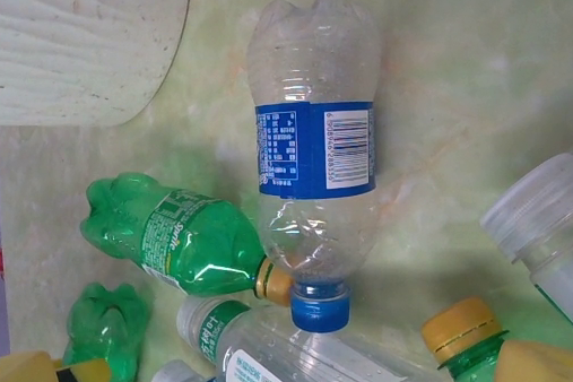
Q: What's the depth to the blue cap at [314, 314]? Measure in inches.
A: About 8.5 inches from the camera.
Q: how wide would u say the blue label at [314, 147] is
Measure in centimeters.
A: roughly 5.3 centimeters
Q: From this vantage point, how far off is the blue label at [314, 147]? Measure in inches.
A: Maybe 7.4 inches.
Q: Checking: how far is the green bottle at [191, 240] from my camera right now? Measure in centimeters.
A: 25.3 centimeters from the camera.
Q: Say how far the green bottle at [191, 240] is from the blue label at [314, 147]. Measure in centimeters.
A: Looks like 10.1 centimeters.
